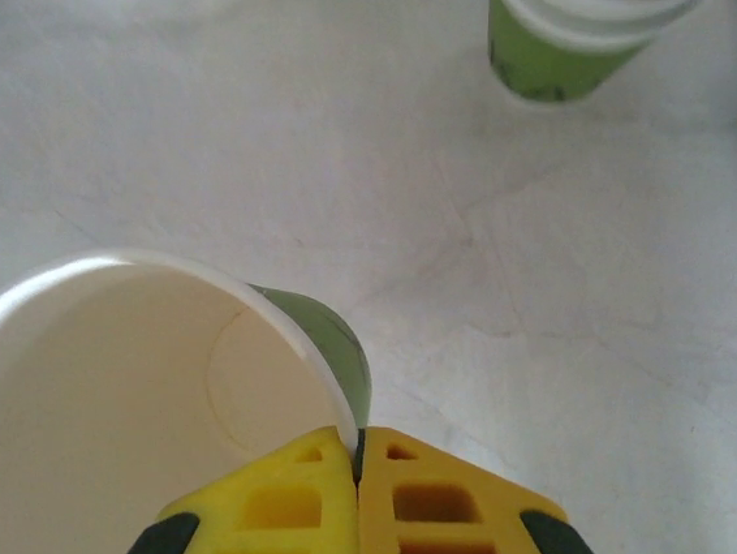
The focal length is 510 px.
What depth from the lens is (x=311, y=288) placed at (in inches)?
11.73

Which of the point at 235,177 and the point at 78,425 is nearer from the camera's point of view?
the point at 78,425

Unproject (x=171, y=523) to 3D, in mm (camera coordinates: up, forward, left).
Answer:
(-30, 61, 24)

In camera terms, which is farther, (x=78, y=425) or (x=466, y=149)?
(x=466, y=149)

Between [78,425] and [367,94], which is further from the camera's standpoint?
[367,94]

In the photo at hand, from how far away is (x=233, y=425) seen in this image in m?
0.167

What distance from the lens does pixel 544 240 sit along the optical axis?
0.283 m

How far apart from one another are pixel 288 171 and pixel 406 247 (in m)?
0.084

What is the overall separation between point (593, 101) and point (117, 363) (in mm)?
269

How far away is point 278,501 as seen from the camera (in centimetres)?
7.1

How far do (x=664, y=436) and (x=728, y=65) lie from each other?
0.199 meters

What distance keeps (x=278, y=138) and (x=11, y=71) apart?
19.3cm

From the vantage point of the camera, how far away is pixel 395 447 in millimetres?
83

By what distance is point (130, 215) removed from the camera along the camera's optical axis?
0.313 meters

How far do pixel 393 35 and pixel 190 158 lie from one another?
0.467ft

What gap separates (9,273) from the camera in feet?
1.056

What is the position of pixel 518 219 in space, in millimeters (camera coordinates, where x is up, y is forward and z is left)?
(32, 285, -83)

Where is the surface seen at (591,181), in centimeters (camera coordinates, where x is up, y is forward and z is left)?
(5.2, 28.1, -12.2)

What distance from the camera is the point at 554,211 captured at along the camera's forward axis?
283 millimetres

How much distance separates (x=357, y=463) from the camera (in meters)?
0.077

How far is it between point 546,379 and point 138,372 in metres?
0.217
